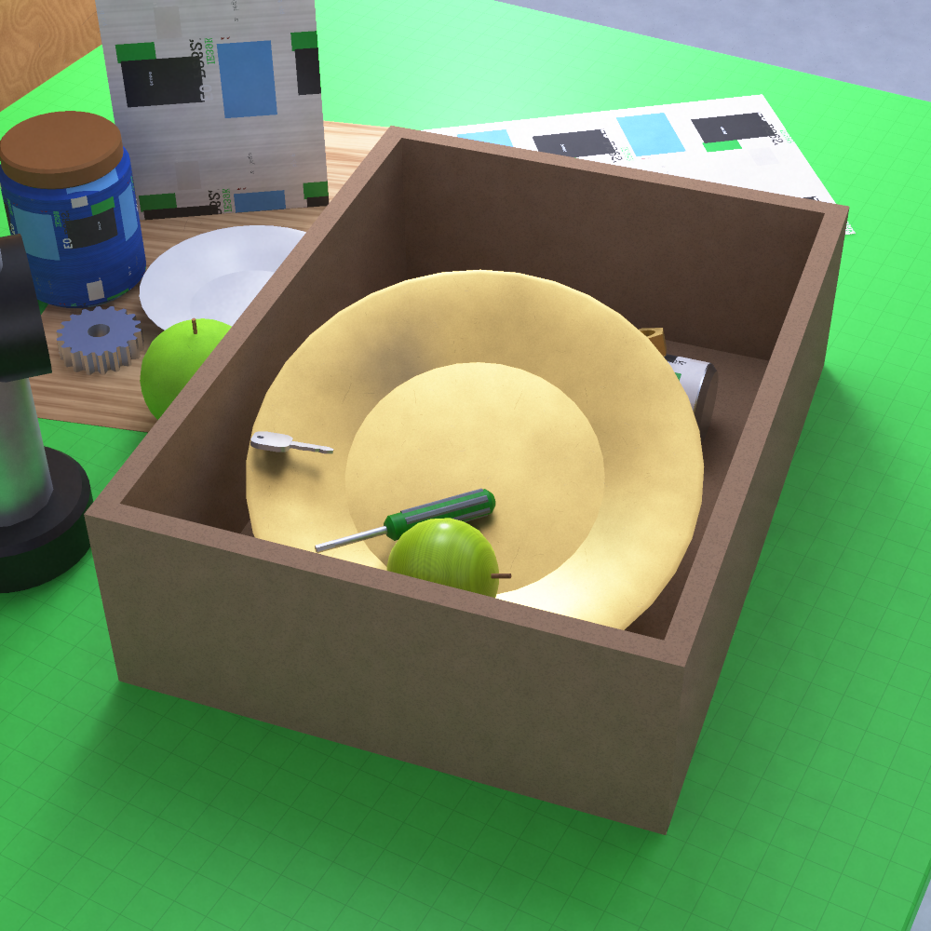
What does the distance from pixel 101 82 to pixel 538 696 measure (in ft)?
2.691

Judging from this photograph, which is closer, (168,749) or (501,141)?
(168,749)

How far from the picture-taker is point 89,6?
1575 mm

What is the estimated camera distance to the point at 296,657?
841 millimetres

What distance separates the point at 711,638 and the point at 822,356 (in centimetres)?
31.8

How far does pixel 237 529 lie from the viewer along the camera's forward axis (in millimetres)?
984

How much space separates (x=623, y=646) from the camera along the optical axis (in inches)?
29.89

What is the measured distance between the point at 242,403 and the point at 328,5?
2.229 feet

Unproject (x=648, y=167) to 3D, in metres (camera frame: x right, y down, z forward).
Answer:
(0.140, -0.228, 1.301)

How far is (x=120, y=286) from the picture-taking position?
1.164 meters

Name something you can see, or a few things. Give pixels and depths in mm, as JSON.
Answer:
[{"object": "gear", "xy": [100, 340], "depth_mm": 1112}, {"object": "key", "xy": [283, 443], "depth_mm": 913}]

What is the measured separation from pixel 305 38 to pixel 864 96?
482 mm

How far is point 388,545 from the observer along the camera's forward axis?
0.911 metres

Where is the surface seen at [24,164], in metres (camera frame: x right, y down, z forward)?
(-0.284, -0.194, 1.100)

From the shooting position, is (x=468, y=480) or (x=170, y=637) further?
(x=468, y=480)

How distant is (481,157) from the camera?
1.089 m

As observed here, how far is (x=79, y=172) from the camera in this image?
1100 millimetres

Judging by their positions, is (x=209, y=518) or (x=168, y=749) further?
(x=209, y=518)
